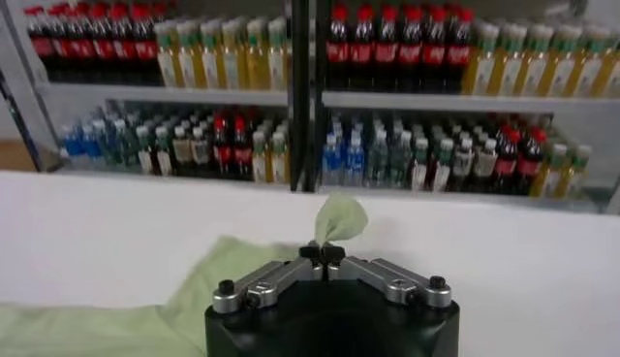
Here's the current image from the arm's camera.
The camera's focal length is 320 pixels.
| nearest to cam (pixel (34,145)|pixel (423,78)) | pixel (423,78) |
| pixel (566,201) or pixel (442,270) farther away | pixel (566,201) |
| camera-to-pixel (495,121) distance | 114.0 centimeters |
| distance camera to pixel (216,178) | 116.9 centimeters |
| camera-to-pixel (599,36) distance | 86.7 centimeters |
